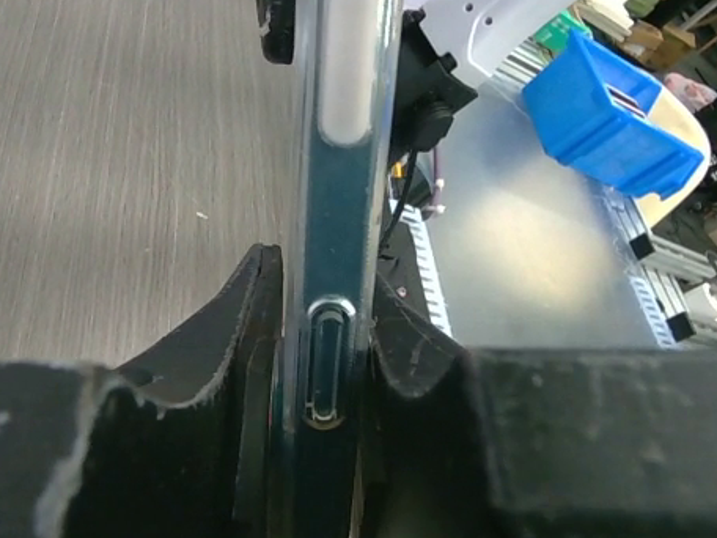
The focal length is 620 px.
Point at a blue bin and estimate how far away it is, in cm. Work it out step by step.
Position in the image: (593, 134)
Opposite edges: (537, 76), (691, 174)
Span in the image = sqrt((691 - 537)**2 + (174 - 76)**2) = 183 px
Real span ~ 24.9 cm
Depth = focal length * real span / span in the image = 620 * 24.9 / 183 = 84.4 cm
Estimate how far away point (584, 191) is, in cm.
83.0
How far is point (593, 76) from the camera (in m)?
0.773
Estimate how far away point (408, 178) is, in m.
0.528
